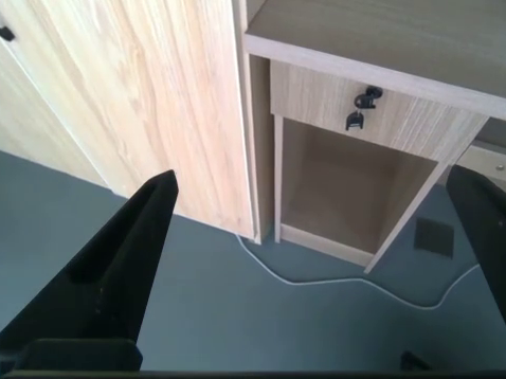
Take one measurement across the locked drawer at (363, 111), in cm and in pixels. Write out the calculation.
True span ≈ 29.1 cm
Edges: (271, 87), (471, 140)
Span in the image = sqrt((471 - 271)^2 + (140 - 87)^2) = 207 px
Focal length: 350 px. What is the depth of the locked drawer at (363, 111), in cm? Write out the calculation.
Depth = focal length * true span / span in the image = 350 * 29.1 / 207 = 49.2 cm
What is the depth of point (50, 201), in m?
1.110
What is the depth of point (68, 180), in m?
1.148
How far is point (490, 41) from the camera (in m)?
0.438
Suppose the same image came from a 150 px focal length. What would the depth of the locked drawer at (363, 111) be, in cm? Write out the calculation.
Depth = focal length * true span / span in the image = 150 * 29.1 / 207 = 21.1 cm
